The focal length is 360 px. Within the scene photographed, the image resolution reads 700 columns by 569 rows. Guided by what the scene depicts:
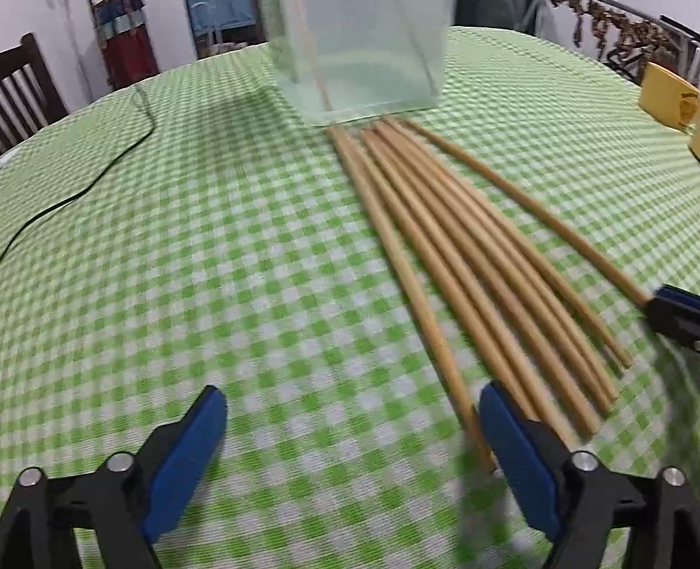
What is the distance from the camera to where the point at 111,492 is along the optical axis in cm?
5.3

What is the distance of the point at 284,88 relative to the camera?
292 mm

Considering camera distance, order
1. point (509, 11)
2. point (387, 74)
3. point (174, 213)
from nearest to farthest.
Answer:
point (174, 213)
point (387, 74)
point (509, 11)

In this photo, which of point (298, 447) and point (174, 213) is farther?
point (174, 213)

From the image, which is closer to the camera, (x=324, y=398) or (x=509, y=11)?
(x=324, y=398)

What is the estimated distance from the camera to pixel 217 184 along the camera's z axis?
21.5cm

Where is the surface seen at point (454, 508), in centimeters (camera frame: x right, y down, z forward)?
(3.4, 7.2, 9.7)

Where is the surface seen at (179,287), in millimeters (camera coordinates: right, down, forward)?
(-83, 1, 161)

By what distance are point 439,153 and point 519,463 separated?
20.4 cm

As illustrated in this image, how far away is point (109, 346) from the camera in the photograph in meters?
0.141

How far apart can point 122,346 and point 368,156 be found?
0.183m

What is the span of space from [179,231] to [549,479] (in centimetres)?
20.4

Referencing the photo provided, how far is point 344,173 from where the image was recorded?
0.703ft

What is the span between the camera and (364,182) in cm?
20.2

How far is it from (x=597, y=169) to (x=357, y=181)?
0.633 ft

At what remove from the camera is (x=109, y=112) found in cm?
37.2

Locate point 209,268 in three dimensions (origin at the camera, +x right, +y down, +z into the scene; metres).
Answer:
(-0.069, -0.008, 0.168)

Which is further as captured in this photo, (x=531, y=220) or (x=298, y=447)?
(x=531, y=220)

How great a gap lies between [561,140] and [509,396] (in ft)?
0.827

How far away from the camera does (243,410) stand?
0.122 metres

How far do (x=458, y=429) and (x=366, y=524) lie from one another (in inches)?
1.81

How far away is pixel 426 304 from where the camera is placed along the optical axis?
0.148m

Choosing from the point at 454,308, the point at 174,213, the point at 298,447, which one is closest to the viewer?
the point at 298,447
